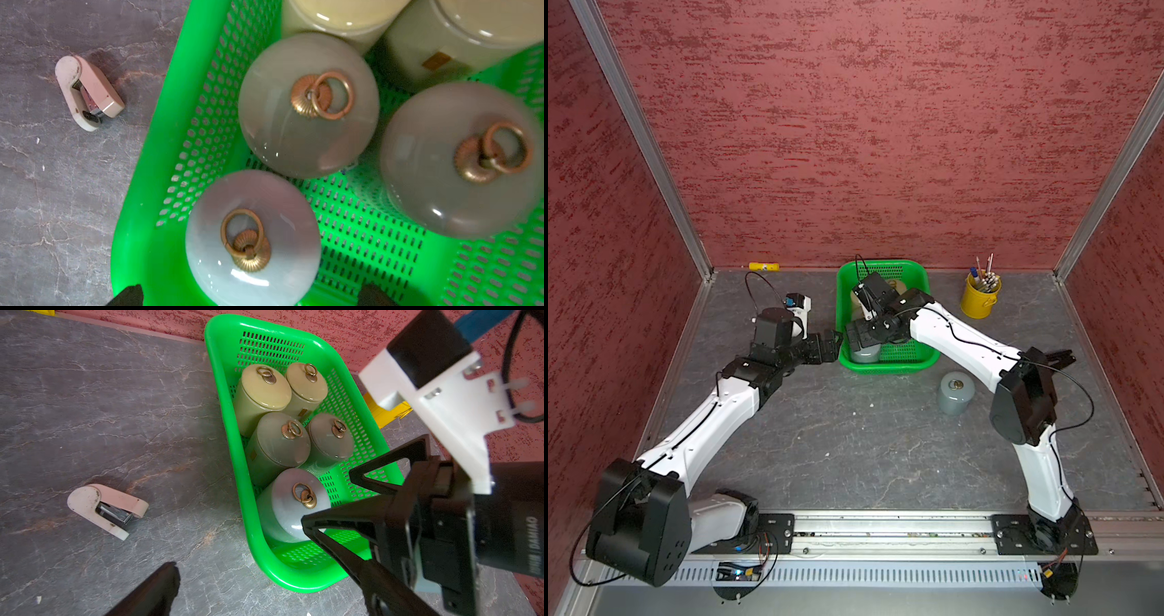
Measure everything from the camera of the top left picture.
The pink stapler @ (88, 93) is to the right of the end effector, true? No
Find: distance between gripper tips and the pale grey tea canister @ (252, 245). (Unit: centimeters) Approx. 3.5 cm
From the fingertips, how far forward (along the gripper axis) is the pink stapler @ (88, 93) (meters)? Approx. 0.174 m
